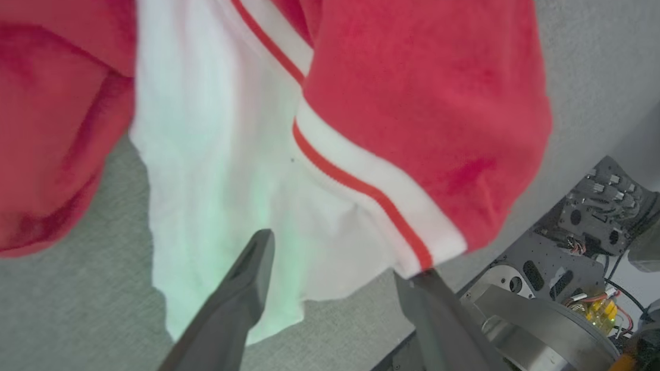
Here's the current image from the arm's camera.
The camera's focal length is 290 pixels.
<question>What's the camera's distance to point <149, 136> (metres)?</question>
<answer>0.109 metres or so.</answer>
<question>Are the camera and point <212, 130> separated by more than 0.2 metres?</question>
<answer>No</answer>
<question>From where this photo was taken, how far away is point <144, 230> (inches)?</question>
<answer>Estimated at 4.7 inches.</answer>
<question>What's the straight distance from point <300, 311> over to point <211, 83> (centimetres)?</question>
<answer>My estimate is 11.2 centimetres.</answer>
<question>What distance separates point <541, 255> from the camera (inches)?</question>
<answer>Maybe 19.5 inches.</answer>
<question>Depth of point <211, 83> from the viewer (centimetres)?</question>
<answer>11.0 centimetres or so.</answer>
